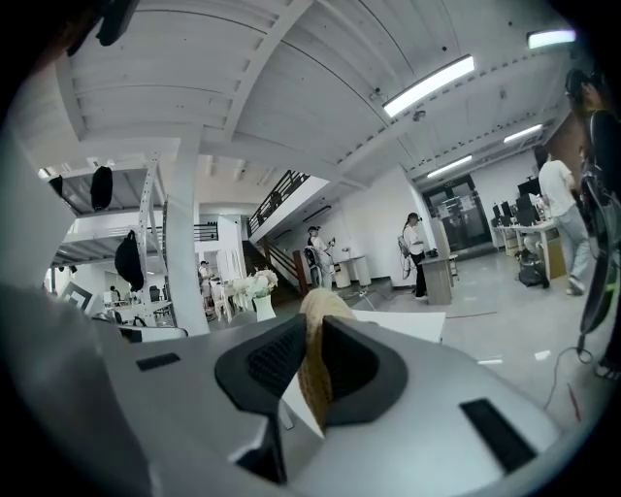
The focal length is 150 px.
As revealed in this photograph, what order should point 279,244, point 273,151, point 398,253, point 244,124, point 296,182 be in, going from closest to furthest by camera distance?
point 244,124 < point 273,151 < point 398,253 < point 296,182 < point 279,244

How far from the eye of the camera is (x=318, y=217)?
470.3cm

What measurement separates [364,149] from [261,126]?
170.4 centimetres

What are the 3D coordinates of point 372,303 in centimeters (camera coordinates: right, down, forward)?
(106.3, 108.6, 249.1)

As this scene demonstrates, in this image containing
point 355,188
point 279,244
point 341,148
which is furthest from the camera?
point 279,244

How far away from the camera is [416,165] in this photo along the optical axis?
2976 mm

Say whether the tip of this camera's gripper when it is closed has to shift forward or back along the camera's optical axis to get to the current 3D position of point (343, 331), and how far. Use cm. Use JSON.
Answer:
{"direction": "back", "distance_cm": 2.2}

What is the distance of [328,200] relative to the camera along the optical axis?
13.703 feet

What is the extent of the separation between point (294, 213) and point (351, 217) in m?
1.638

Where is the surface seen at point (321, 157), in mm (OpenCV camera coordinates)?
(131, -1564, 2413)

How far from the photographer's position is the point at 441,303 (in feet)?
5.750

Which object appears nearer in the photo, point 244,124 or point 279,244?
point 244,124

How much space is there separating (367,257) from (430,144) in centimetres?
299.4

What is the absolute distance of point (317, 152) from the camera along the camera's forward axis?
7.450ft

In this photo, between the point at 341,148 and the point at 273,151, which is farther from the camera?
the point at 341,148

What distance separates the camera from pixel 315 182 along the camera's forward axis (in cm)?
321.6

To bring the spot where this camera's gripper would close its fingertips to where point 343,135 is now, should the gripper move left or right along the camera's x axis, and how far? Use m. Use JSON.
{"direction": "right", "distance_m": 0.452}

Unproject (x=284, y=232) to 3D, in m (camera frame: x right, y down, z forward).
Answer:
(-1.116, -0.453, 5.443)

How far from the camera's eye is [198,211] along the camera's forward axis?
5.115 m

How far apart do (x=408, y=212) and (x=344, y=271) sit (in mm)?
2167

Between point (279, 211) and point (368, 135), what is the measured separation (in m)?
3.255

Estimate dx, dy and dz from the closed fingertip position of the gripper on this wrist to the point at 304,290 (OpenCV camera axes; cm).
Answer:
(-26.8, 119.9, 374.2)

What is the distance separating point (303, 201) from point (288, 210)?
697 mm

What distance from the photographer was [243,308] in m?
3.147

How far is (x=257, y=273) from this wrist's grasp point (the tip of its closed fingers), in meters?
0.556

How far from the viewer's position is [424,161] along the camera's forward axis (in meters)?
2.799

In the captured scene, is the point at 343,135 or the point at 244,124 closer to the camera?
the point at 244,124
